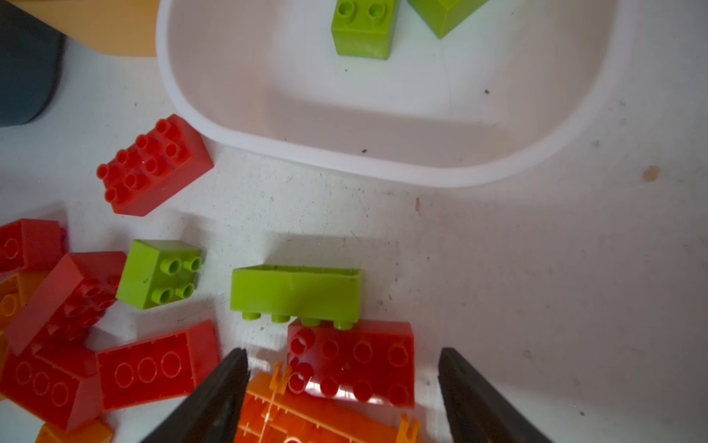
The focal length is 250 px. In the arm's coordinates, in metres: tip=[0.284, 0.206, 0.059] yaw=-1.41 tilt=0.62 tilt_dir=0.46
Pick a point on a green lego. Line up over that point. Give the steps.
Green lego: at (315, 294)
Where the gripper would land: (350, 335)
Offset right in the image ≈ -0.014 m
Offset up in the image ≈ 0.020 m
Image right, in the arm's axes = (cos(yaw), sin(yaw)) = (cos(-1.41), sin(-1.41)) = (0.160, -0.987)
Image up, in the arm's axes = (-sin(yaw), cos(yaw)) = (0.987, 0.160)
Move = offset right × image right + offset up × image up = -0.014 × (0.160, -0.987) + 0.020 × (0.987, 0.160) = (0.018, 0.017) m
Goal = tip + move = (0.284, 0.206) + (0.018, 0.017) = (0.302, 0.223) m
Length of the move = √(0.018² + 0.017²) = 0.025 m
Lined up before moving (within 0.02 m)? 0.025 ≥ 0.02, so no
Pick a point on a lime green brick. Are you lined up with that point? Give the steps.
Lime green brick: at (365, 19)
Where the gripper would land: (350, 335)
Offset right in the image ≈ 0.012 m
Offset up in the image ≈ 0.151 m
Image right, in the arm's axes = (cos(yaw), sin(yaw)) = (cos(-1.41), sin(-1.41)) = (0.160, -0.987)
Image up, in the arm's axes = (-sin(yaw), cos(yaw)) = (0.987, 0.160)
Move = offset right × image right + offset up × image up = 0.012 × (0.160, -0.987) + 0.151 × (0.987, 0.160) = (0.151, 0.012) m
Goal = tip + move = (0.284, 0.206) + (0.151, 0.012) = (0.435, 0.218) m
Length of the move = √(0.151² + 0.012²) = 0.151 m
Lined up (within 0.02 m)? 0.151 ≥ 0.02, so no
